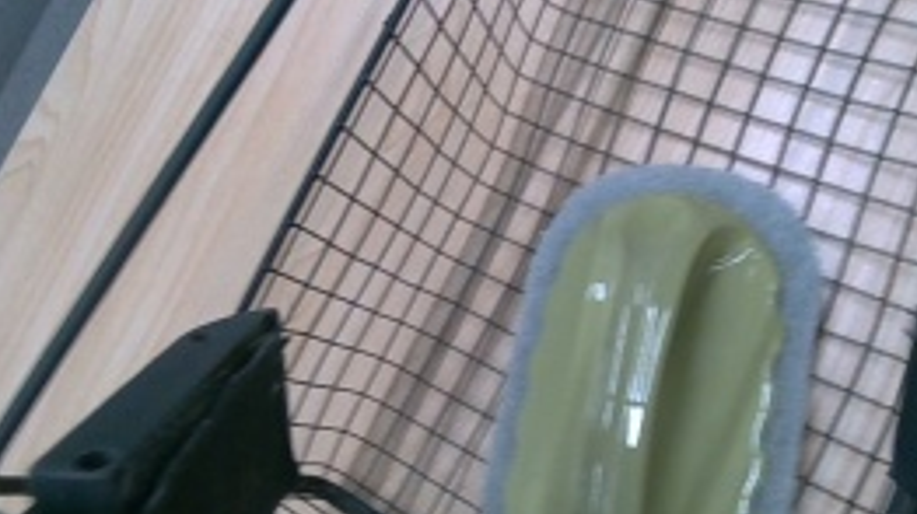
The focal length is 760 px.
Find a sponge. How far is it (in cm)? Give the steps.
Location: (656, 382)
Edges: (501, 407), (796, 447)
Size in the image = √((796 - 501)² + (447 - 407)²) = 298 px
Physical size ≈ 7.5 cm
Distance from the camera = focal length · physical size / size in the image = 760 · 7.5 / 298 = 19.1 cm
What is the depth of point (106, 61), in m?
0.334
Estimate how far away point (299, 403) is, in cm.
25.9
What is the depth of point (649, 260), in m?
0.187
